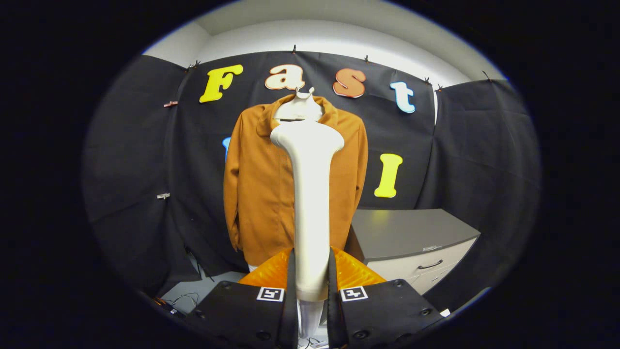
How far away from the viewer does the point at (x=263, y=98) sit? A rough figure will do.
about 745mm
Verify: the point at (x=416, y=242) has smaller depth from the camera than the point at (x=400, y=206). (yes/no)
yes
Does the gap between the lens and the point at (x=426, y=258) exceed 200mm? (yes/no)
yes
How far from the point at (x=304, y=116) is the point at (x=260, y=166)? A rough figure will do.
about 212mm
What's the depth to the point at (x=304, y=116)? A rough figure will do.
about 435mm
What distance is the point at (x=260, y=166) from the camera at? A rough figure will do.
about 439mm
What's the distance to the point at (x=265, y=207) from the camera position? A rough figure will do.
about 456mm
